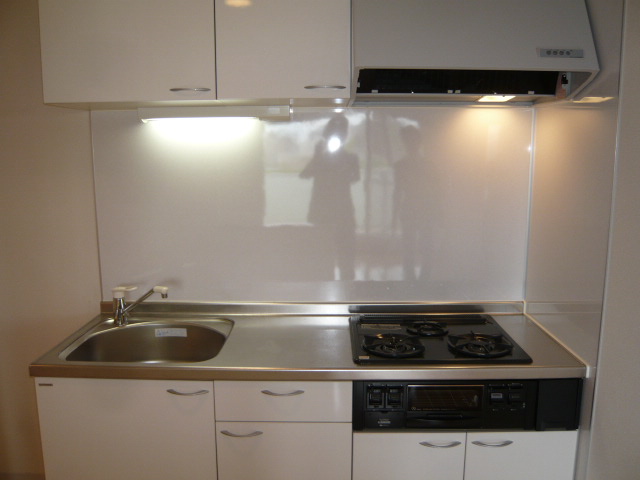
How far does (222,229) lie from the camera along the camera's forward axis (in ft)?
8.18

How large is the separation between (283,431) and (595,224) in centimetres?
136

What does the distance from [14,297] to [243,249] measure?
1160 mm

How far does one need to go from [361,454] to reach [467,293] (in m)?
0.95

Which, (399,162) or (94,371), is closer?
(94,371)

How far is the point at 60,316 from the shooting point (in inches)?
102

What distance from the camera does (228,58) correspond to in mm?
2053

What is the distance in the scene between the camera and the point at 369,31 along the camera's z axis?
1939 millimetres

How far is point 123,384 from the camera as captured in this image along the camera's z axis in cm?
200

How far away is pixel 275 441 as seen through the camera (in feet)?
6.59

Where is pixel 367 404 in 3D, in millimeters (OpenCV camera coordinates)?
(177, 614, 1973)

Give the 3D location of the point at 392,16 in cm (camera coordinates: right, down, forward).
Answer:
(27, -82, 194)

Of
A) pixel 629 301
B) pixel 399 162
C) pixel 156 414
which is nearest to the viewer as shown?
pixel 629 301

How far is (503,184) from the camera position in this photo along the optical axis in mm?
2463

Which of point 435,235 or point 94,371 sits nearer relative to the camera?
point 94,371

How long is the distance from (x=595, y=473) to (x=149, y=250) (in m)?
2.06

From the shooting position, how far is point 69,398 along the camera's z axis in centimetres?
201

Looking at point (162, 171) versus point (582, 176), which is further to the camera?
point (162, 171)

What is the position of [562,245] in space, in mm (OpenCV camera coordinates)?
(969, 22, 2113)

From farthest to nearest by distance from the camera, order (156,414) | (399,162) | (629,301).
(399,162)
(156,414)
(629,301)

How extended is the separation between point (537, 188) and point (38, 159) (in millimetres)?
2313

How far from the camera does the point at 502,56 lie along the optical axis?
1.93 meters

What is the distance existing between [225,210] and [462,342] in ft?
3.97
